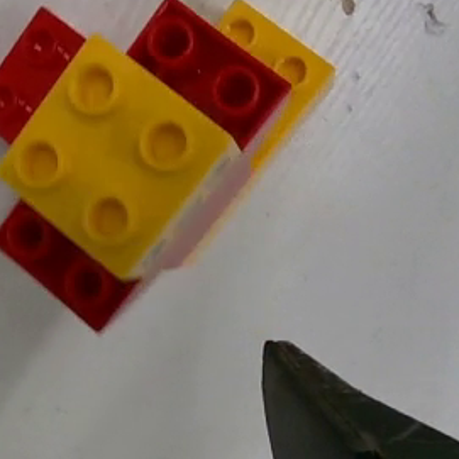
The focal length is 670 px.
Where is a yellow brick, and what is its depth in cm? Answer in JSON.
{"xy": [114, 158], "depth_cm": 11.3}
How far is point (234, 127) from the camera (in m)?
0.13
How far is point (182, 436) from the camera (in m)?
0.23
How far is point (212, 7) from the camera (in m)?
0.18
